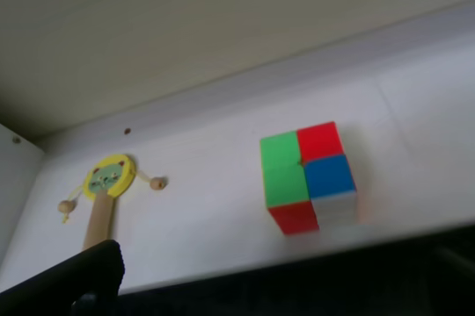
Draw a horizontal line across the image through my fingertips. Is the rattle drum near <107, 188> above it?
yes

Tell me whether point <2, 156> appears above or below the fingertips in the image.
above

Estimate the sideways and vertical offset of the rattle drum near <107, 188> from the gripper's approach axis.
left by 0.144 m, then down by 0.075 m

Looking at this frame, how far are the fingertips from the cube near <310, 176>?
0.082 m

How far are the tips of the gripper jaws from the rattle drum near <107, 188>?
0.219 m

